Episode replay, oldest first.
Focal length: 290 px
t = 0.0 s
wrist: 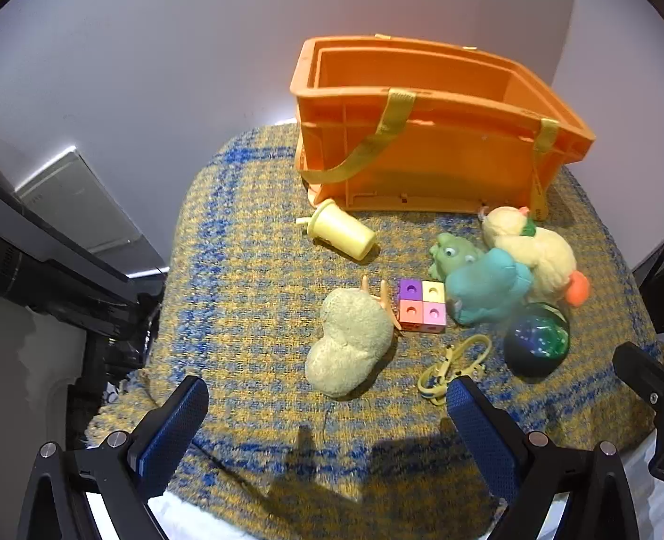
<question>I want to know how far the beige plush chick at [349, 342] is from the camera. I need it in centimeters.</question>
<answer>19.4 centimetres.</answer>
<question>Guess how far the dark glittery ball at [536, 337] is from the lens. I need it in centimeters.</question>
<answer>18.3 centimetres.</answer>
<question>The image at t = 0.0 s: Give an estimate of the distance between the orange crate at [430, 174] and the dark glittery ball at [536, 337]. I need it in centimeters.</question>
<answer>17.6 centimetres.</answer>
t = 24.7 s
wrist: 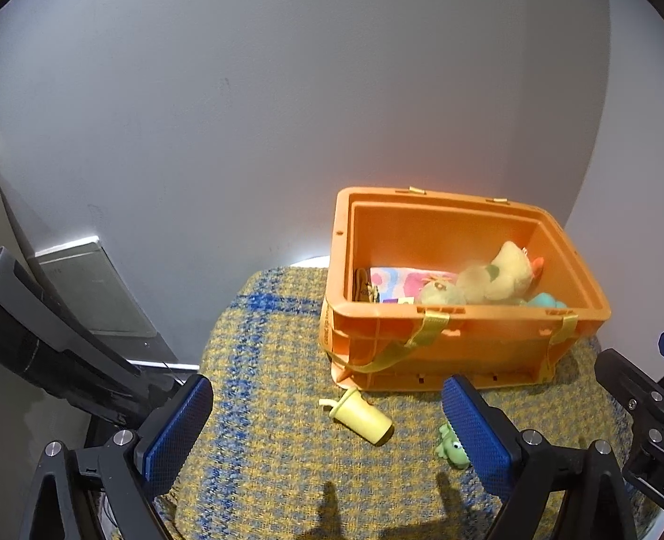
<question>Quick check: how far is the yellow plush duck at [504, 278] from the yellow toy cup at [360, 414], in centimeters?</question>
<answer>24.9 centimetres.</answer>
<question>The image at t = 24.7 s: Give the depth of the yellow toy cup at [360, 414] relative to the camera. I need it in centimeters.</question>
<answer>25.6 centimetres.</answer>
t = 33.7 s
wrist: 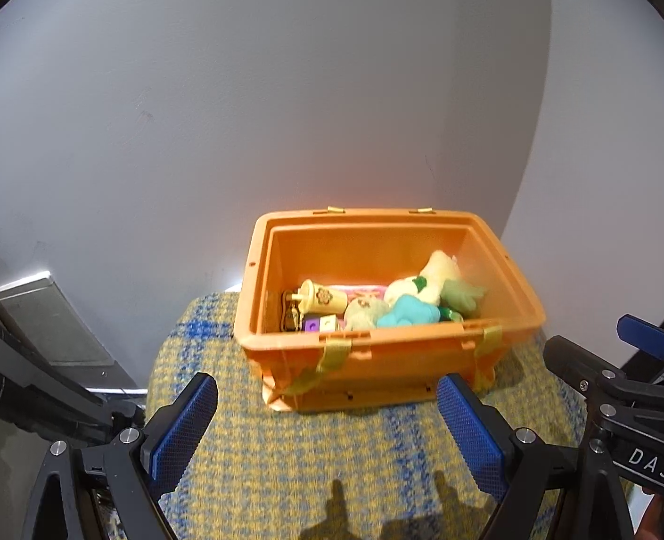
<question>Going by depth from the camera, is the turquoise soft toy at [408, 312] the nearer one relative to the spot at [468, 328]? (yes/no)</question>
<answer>No.</answer>
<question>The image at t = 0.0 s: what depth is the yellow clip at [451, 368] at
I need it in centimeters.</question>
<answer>20.7 centimetres.</answer>
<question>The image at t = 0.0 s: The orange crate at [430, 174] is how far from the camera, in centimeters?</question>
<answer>25.9 centimetres.</answer>
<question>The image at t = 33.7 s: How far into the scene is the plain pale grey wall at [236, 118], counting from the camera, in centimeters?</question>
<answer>31.8 centimetres.</answer>
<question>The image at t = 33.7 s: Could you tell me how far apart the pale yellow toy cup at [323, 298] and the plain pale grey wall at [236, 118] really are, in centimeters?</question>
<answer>25.4 centimetres.</answer>
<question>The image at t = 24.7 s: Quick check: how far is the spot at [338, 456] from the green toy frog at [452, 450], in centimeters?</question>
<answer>11.5 centimetres.</answer>
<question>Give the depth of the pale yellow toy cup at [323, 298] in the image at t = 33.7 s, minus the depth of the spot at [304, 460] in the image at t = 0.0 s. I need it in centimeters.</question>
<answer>16.4 centimetres.</answer>
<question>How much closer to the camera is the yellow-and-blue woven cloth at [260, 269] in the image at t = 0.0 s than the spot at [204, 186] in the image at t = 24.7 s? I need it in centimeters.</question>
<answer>14.1 centimetres.</answer>
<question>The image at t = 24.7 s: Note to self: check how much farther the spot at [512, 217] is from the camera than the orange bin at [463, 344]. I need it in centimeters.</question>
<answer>9.7 centimetres.</answer>
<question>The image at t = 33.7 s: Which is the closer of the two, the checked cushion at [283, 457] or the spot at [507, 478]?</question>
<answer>The spot at [507, 478].</answer>
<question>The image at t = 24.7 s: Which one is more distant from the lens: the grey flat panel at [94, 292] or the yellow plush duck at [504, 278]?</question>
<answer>The grey flat panel.</answer>
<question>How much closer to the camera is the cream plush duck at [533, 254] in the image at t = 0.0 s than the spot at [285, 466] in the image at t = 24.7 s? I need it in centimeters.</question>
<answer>3.6 centimetres.</answer>
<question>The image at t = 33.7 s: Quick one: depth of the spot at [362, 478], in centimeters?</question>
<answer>24.6 centimetres.</answer>
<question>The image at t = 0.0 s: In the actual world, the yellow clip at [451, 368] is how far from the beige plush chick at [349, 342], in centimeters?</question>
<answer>8.9 centimetres.</answer>
